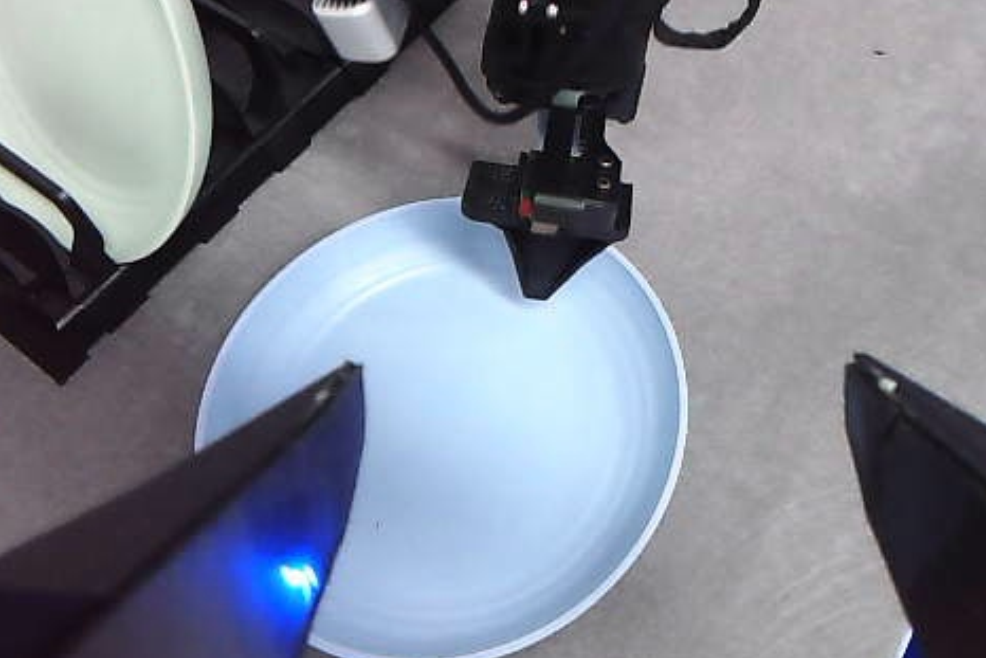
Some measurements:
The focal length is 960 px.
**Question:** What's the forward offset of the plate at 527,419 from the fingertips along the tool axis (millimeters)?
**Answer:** Roughly 233 millimeters.

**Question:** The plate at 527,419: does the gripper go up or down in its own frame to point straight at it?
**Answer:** The gripper should go down.

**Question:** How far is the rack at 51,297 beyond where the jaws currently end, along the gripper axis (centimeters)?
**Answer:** Estimated 27 centimeters.

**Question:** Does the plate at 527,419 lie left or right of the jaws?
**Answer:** Left, no doubt.

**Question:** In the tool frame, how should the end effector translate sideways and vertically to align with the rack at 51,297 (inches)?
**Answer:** Move the gripper 10 inches to the left and 5 inches down.

